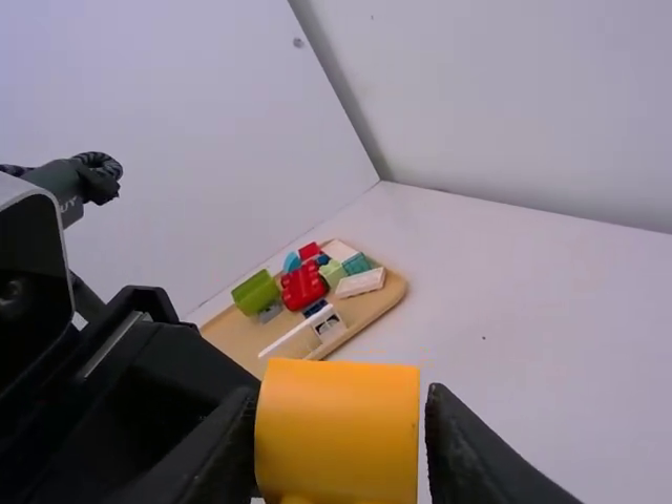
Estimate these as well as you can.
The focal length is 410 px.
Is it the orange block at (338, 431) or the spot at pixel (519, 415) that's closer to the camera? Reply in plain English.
Measured from the camera, the closer of the orange block at (338, 431) and the spot at pixel (519, 415) is the orange block at (338, 431).
